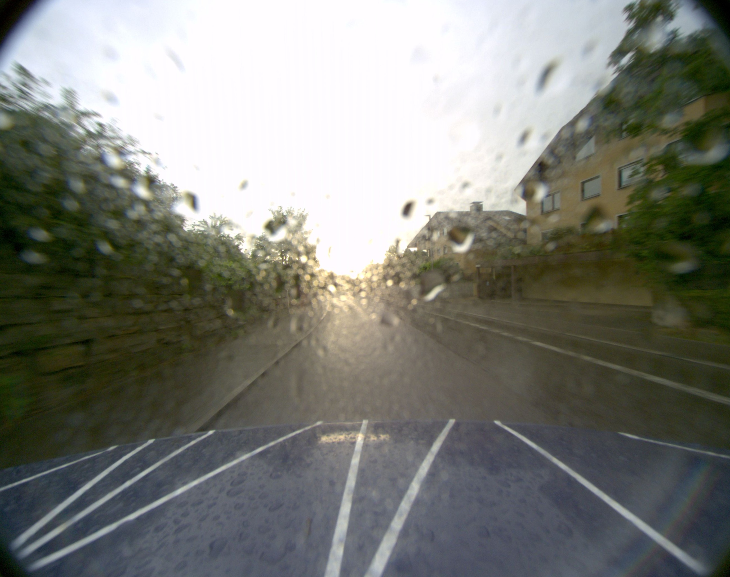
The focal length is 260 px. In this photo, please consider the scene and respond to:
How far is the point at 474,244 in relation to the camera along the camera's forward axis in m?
32.3

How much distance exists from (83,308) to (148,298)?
1322 millimetres

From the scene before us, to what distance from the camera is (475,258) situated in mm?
32390

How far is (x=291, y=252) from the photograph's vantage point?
1223 inches

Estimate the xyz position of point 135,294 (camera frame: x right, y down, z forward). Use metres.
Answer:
(-4.77, 0.06, 5.29)

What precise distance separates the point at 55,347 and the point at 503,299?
72.2 ft

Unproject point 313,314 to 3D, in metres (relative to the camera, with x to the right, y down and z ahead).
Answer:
(-3.55, 1.54, 17.23)

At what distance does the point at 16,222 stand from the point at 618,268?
20.4m

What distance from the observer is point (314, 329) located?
10.9 meters

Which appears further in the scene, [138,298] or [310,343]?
[310,343]

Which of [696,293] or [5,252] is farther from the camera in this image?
[696,293]

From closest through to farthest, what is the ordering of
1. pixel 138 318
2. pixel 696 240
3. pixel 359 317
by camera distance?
pixel 138 318
pixel 696 240
pixel 359 317

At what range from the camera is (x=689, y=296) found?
633cm

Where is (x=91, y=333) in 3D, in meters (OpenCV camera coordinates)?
(-4.65, 0.71, 4.34)

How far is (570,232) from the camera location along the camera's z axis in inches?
546

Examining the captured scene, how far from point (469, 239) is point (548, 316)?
2322 cm

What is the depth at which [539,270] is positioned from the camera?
18.3 meters

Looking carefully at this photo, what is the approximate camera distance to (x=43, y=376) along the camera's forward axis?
3.59 meters

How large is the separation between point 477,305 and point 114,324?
689 inches

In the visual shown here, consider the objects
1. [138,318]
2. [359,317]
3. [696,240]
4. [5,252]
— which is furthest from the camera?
[359,317]

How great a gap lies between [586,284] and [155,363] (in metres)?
19.8

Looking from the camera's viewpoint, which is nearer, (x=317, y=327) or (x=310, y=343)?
(x=310, y=343)

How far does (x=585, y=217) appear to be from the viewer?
55.0ft
